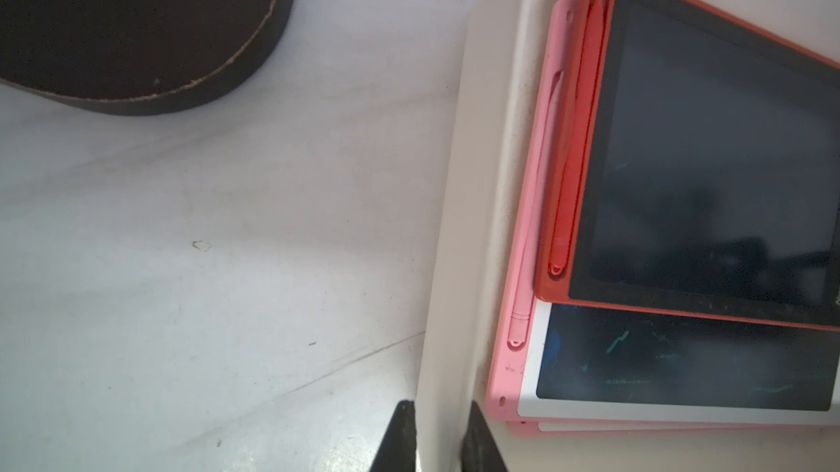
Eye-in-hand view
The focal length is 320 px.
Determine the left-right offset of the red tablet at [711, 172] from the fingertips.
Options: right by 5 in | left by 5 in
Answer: right by 5 in
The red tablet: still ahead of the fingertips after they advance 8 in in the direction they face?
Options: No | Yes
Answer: No
